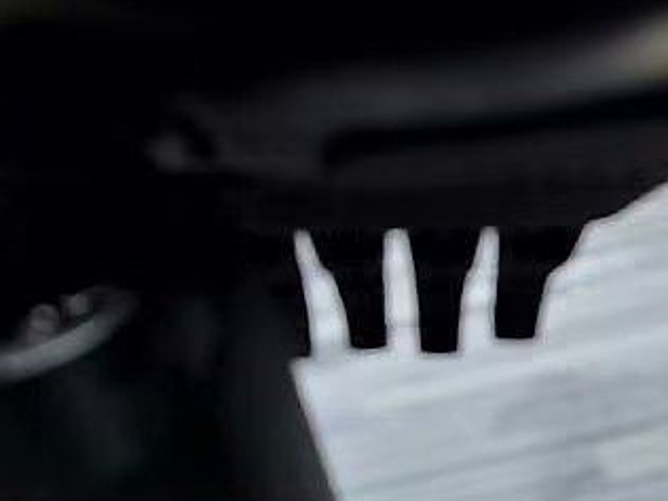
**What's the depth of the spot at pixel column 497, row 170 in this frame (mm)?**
64 mm or so.

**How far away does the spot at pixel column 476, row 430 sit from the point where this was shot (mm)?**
About 589 mm.

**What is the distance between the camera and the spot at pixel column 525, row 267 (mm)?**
127 mm from the camera.

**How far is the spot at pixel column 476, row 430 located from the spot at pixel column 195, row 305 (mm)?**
563 mm or so.

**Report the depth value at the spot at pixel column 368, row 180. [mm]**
It's 67 mm away.

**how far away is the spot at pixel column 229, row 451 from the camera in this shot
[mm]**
The depth is 75 mm.

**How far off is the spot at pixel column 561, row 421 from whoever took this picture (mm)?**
The camera is 568 mm from the spot at pixel column 561, row 421.

